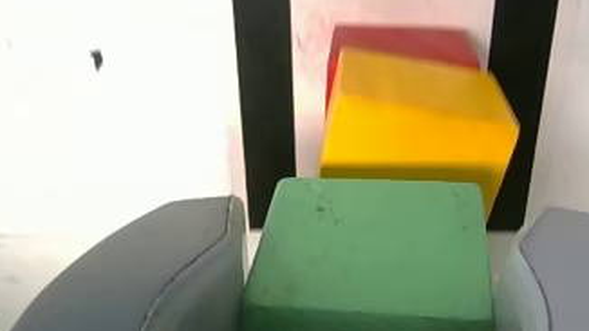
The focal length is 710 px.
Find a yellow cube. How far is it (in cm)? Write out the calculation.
Position in the image: (403, 116)
Edges: (329, 107), (512, 148)
Span in the image = √((512 − 329)² + (148 − 107)²) = 188 px
Real span ≈ 4.0 cm
Distance from the camera = focal length × real span / span in the image = 710 × 4.0 / 188 = 15.1 cm
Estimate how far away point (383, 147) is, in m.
0.155
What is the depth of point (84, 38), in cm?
23.5
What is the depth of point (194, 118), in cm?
24.4
